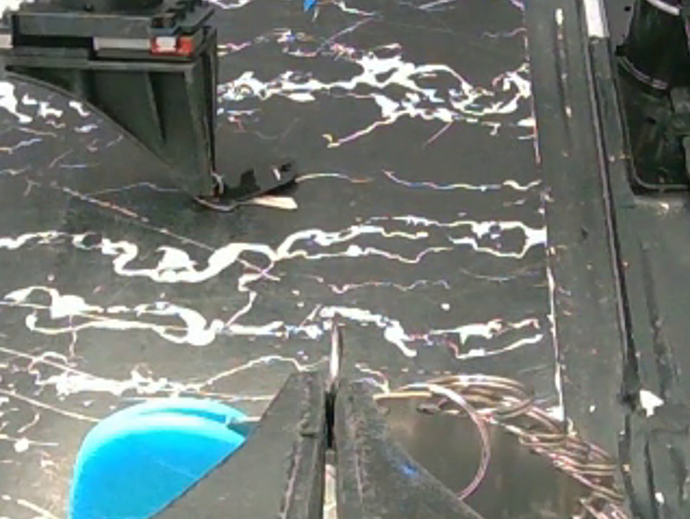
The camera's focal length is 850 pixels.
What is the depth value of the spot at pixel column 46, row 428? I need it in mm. 409 mm or so.
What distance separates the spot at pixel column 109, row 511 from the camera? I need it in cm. About 18.2 cm from the camera.
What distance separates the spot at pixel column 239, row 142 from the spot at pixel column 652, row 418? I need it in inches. Somewhere around 11.0 in.
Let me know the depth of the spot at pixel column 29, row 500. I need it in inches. Somewhere near 15.3 in.
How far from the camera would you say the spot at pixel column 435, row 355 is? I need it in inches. Depth: 16.4 in.
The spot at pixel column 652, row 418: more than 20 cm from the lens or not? Yes.
